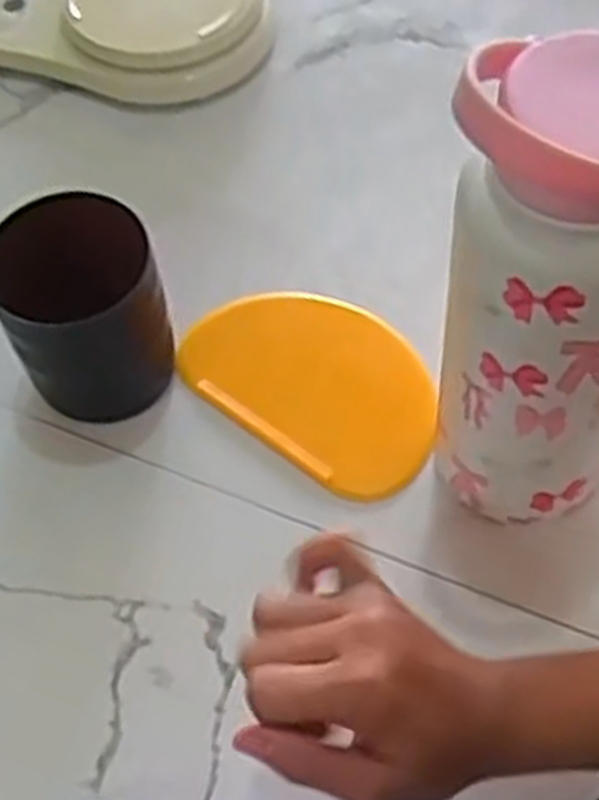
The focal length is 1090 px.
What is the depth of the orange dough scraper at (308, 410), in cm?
59.6
